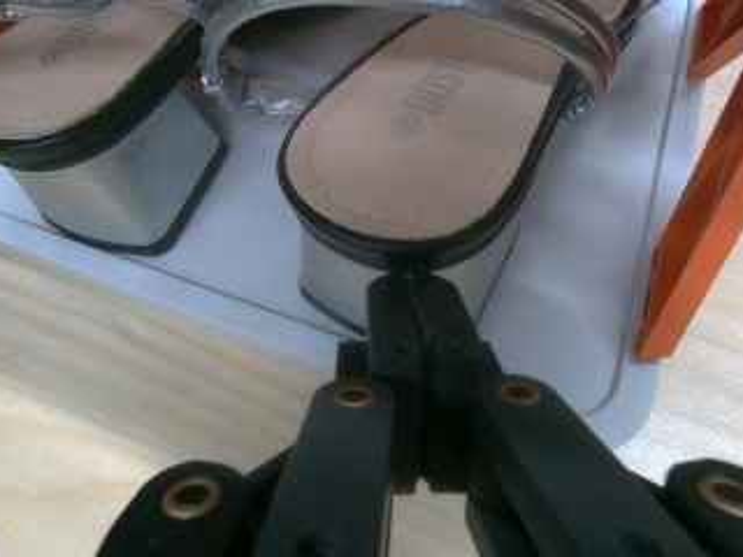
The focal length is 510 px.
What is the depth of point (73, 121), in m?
0.128
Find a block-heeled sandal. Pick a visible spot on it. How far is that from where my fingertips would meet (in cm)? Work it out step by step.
Where the fingertips would meet: at (401, 308), depth ≈ 11.2 cm
Block-heeled sandal: at (412, 152), depth ≈ 10.3 cm
Ahead = object depth - fingertip depth = 10.3 - 11.2 = -0.9 cm
Right of the fingertips ≈ 0.1 cm
Down from the fingertips ≈ -3.2 cm
Total distance = sqrt(ahead^2 + right^2 + down^2) = sqrt((-0.9)^2 + 0.1^2 + (-3.2)^2) = 3.3 cm
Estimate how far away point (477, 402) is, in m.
0.072
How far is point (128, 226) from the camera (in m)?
0.154
